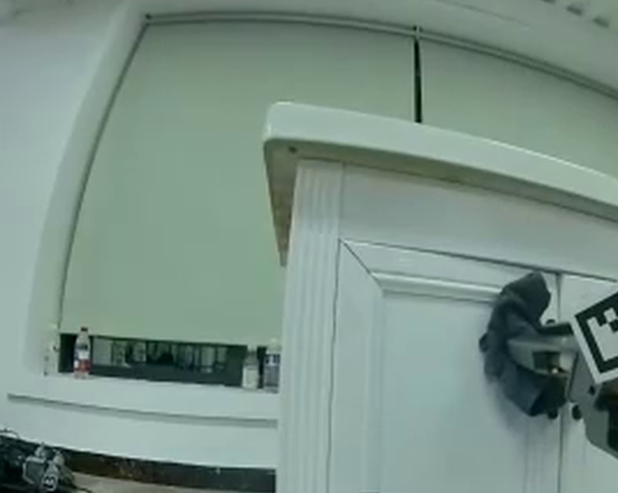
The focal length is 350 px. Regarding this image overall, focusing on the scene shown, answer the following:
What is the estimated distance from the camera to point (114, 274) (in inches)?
61.85

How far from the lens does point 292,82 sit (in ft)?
6.24

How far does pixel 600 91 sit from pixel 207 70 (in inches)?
102.99

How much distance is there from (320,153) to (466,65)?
2.11 meters

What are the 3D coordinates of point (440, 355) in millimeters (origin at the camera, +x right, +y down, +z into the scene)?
(135, 110, 329)

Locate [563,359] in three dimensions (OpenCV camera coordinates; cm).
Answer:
(22.2, 9.2, 24.3)

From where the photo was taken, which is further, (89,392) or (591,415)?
(89,392)

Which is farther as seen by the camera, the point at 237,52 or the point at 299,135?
the point at 237,52

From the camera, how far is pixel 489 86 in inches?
75.65

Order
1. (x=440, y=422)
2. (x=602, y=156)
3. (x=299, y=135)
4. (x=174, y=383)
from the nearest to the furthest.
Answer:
1. (x=440, y=422)
2. (x=299, y=135)
3. (x=174, y=383)
4. (x=602, y=156)

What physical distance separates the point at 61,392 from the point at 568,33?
3381mm

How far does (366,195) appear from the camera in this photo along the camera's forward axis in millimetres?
377

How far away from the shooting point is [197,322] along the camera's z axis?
148.6 centimetres

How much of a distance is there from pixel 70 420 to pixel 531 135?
2.69 m

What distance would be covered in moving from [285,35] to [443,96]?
0.97 metres

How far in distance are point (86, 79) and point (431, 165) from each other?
207.1cm

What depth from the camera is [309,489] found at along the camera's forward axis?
276mm

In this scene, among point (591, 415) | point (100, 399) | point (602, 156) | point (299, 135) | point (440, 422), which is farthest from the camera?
point (602, 156)

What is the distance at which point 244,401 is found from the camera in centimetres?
120.1

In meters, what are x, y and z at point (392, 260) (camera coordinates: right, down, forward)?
(0.085, 0.013, 0.354)

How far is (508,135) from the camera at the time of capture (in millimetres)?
1800

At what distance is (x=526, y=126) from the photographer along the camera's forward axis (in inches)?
72.05

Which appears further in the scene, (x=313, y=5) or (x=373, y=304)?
(x=313, y=5)
